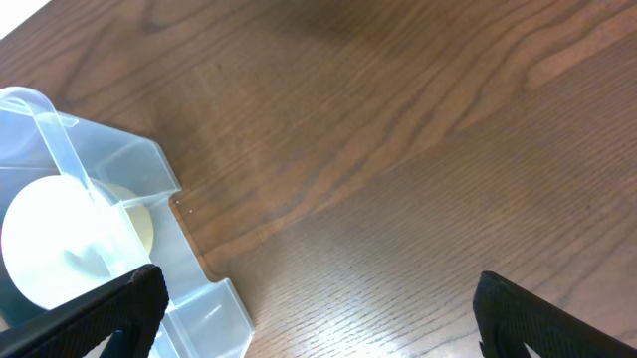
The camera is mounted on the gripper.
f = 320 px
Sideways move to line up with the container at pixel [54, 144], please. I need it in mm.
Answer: Looks like 171 millimeters left.
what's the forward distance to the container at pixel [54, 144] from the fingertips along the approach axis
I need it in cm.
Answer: Approx. 12.6 centimeters.
